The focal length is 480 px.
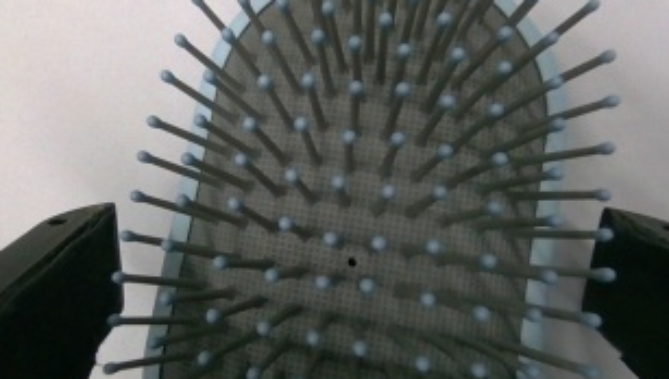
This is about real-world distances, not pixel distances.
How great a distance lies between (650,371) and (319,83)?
6.6 cm

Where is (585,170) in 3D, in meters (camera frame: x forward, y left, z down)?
(0.102, -0.052, -0.004)

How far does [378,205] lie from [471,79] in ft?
0.091

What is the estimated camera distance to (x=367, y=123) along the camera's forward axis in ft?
0.258

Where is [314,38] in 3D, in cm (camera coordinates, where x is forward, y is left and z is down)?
(7.7, 0.3, -2.5)

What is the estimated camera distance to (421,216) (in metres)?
0.077

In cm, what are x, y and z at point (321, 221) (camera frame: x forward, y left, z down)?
(7.7, 0.2, 0.5)

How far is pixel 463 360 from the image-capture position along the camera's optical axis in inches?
2.81

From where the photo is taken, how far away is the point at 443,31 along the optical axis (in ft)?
0.247

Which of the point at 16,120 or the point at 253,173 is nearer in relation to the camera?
the point at 253,173

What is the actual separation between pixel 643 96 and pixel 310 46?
0.074m

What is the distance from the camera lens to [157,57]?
11.1 centimetres

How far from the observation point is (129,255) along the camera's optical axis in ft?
0.350

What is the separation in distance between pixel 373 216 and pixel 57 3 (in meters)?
0.099

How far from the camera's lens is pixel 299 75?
0.260 feet

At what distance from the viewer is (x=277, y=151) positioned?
7.6 cm

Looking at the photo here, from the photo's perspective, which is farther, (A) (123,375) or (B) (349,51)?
(A) (123,375)

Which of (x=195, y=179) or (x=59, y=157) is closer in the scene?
(x=195, y=179)

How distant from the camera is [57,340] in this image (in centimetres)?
6.1

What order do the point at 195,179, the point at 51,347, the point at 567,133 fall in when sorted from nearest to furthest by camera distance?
the point at 51,347
the point at 195,179
the point at 567,133

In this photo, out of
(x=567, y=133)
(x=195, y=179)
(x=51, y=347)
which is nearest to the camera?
(x=51, y=347)

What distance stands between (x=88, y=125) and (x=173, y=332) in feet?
0.202
